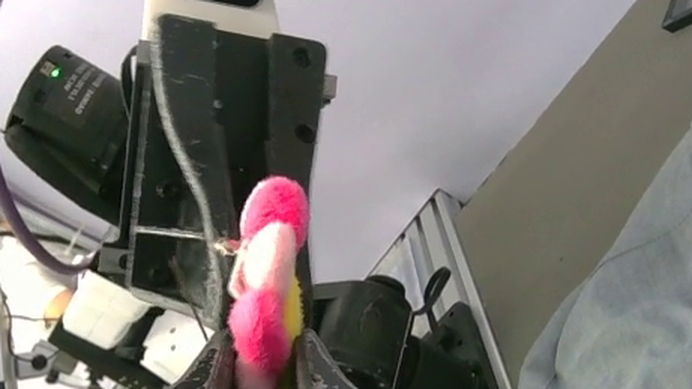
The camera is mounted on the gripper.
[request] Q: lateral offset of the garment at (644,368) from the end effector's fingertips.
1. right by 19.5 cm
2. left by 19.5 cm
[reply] 1. right by 19.5 cm
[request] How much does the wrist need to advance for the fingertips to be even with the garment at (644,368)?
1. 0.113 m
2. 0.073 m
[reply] 2. 0.073 m
